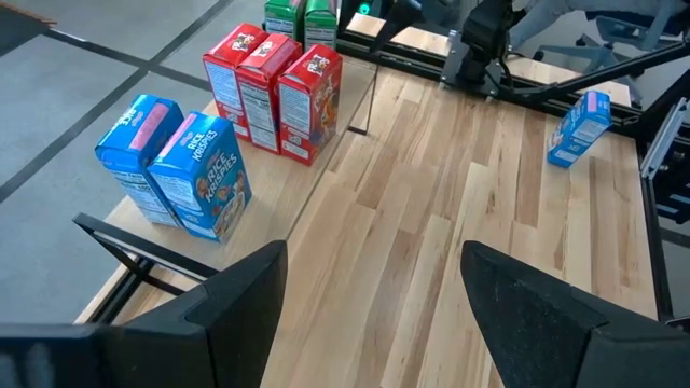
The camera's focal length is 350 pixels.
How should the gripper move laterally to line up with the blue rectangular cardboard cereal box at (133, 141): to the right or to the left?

left

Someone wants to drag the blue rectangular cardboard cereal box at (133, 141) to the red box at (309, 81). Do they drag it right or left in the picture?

right

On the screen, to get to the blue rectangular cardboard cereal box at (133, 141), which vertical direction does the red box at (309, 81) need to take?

down

